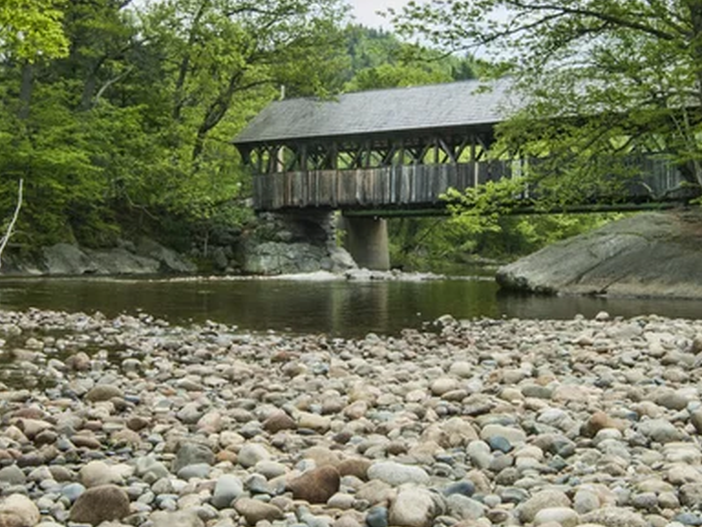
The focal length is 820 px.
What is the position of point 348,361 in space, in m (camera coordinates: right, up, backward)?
(-0.02, -0.73, -6.18)

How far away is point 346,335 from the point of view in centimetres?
836

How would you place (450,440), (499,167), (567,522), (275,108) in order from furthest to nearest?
(275,108), (499,167), (450,440), (567,522)

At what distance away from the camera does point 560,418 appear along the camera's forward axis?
3851 mm

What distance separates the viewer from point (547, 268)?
49.1ft

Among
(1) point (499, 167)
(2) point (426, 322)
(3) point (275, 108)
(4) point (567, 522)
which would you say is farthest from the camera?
(3) point (275, 108)

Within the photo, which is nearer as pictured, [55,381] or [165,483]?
[165,483]

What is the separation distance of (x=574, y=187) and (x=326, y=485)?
1322cm

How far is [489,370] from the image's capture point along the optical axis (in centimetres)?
551

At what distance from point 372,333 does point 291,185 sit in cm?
1926

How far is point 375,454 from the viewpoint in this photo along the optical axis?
3.53 m

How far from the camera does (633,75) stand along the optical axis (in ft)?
44.7

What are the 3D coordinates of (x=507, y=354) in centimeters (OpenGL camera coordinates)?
(117, -68, -607)

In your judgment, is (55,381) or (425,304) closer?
(55,381)

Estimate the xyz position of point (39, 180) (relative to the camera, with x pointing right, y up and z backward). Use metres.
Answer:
(-7.71, 2.06, -21.25)

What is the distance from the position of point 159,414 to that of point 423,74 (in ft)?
113

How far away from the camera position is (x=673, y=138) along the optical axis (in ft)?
48.1

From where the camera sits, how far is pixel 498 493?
2.92 m

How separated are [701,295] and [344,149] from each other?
16508mm

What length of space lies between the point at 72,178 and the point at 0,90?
2.75m

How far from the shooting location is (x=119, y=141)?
954 inches

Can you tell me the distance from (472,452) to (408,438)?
466 millimetres
